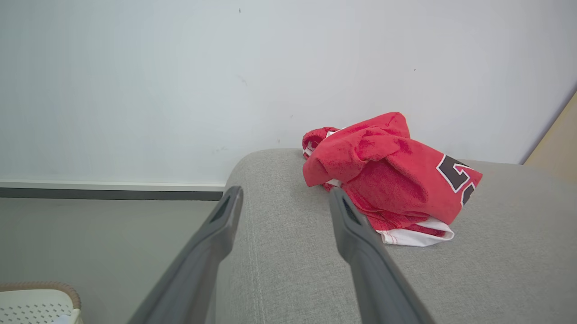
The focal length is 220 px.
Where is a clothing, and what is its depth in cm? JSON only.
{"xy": [409, 186], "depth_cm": 25.4}
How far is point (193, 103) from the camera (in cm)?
61.1
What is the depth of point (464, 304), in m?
0.212
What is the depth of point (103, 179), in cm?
67.7
